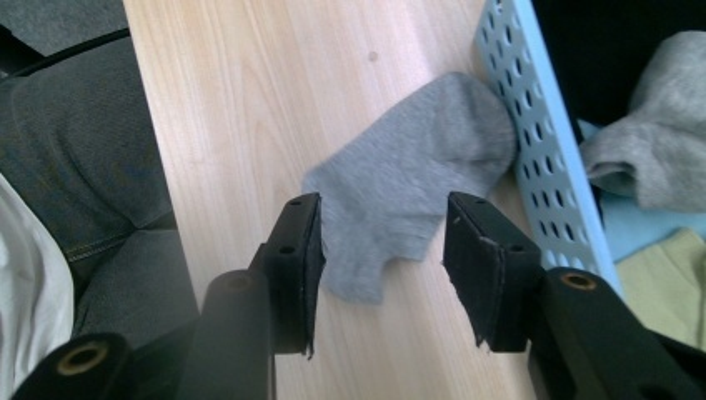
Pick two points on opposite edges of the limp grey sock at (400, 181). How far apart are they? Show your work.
Physical size ≈ 6.8 cm
Endpoints: (358, 139), (439, 220)
Size in the image = √((439 − 358)² + (220 − 139)²) = 115 px
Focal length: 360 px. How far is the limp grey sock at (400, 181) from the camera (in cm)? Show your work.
Distance = focal length × physical size / size in the image = 360 × 6.8 / 115 = 21.3 cm
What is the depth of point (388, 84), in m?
0.22
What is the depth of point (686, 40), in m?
0.16
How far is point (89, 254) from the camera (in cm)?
34.0
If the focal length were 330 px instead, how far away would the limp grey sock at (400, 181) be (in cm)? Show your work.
Distance = focal length × physical size / size in the image = 330 × 6.8 / 115 = 19.5 cm
